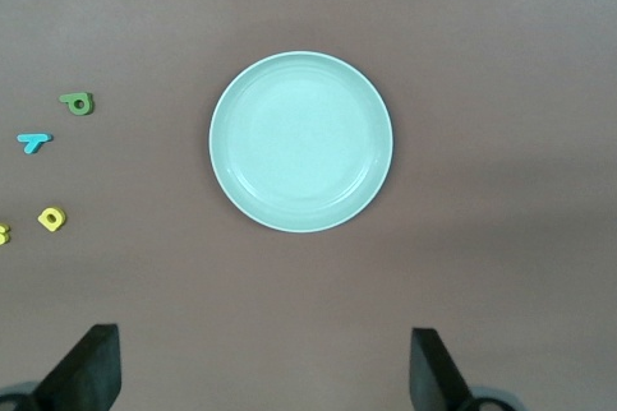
The gap from the gripper tips to the plate at <300, 138> is around 0.40 meters.
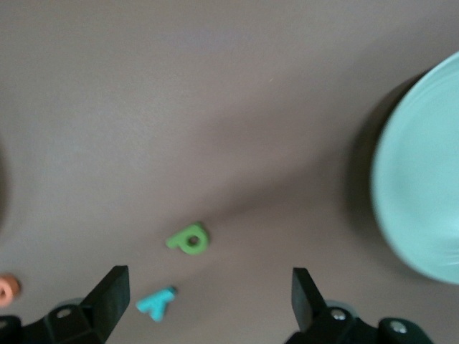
The gap from the gripper tips to the blue plate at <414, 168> is around 0.19 meters.
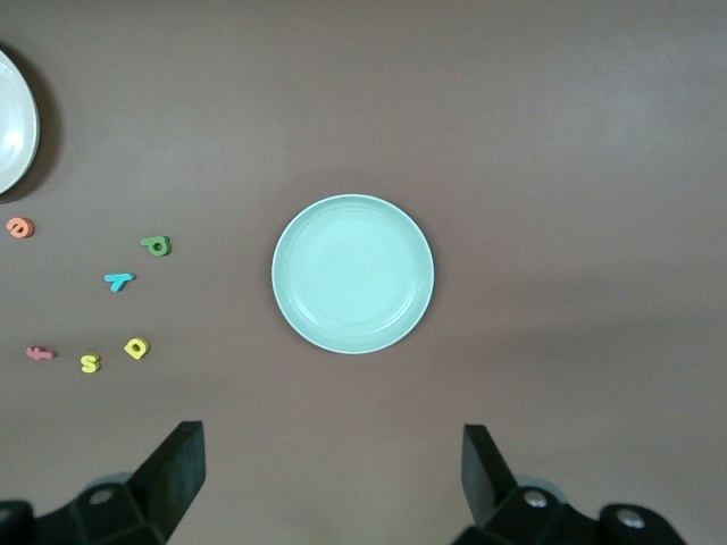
The gap from the gripper tips to the plate at <352, 260> is around 0.40 meters.
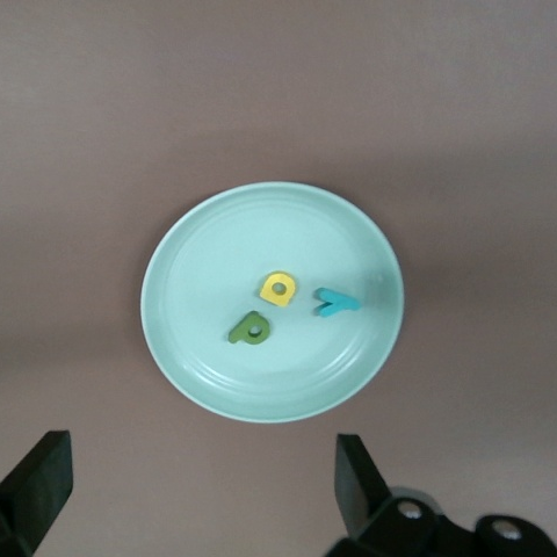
The gap from the gripper tips to the blue plate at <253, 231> is around 0.20 meters.
